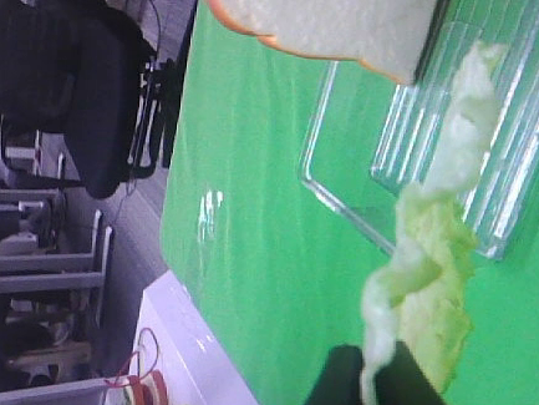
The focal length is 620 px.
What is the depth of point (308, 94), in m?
0.457
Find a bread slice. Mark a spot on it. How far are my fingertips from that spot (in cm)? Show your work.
Where the fingertips would meet: at (356, 389), depth ≈ 12.0 cm
Bread slice: at (362, 5), depth ≈ 32.4 cm
Forward = object depth − fingertip depth = 32.4 − 12.0 = 20.4 cm
Right of the fingertips ≈ 0.4 cm
Down from the fingertips ≈ -14.6 cm
Straight-line distance = √(forward² + right² + down²) = √(20.4² + 0.4² + (-14.6)²) = 25.1 cm
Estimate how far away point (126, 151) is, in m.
1.740
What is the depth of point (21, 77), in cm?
195.5
